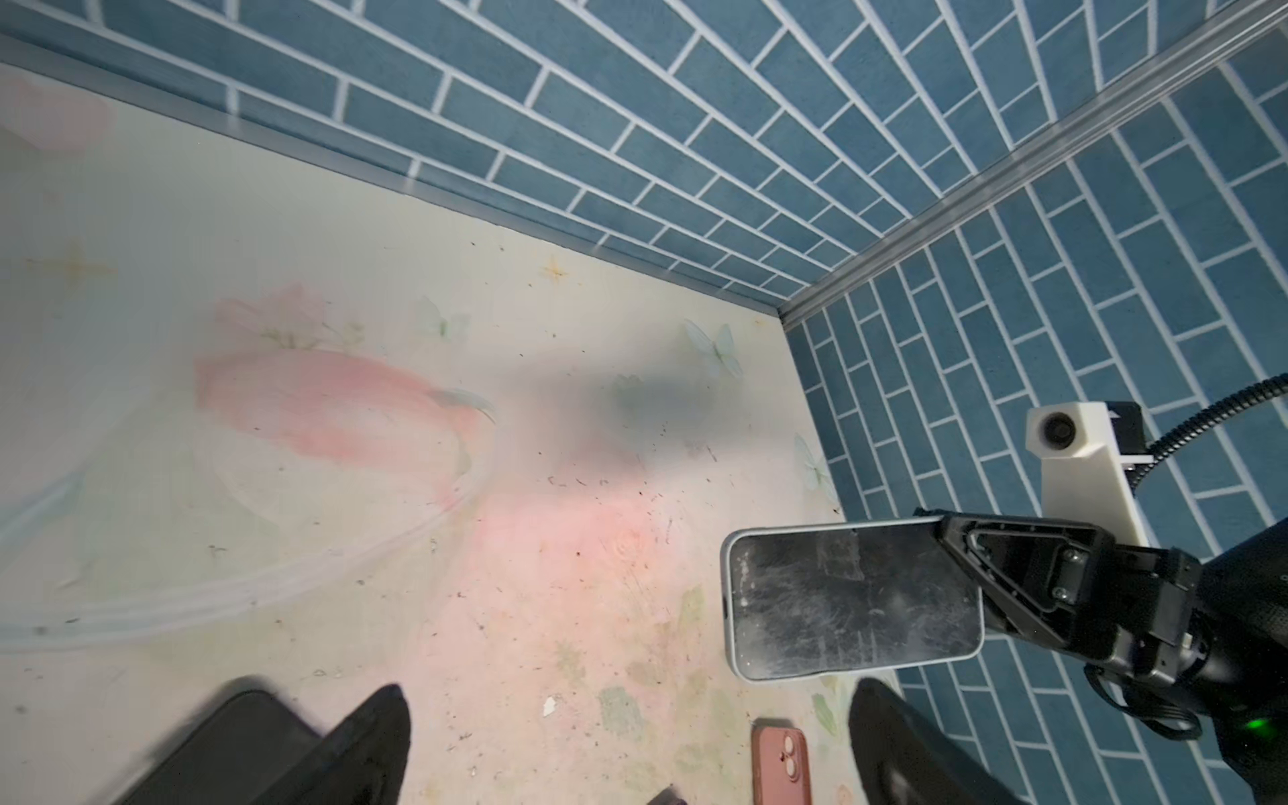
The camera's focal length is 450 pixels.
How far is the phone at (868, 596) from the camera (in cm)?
24.4
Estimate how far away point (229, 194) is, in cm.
30.4
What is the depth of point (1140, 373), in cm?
50.7
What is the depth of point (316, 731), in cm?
24.5
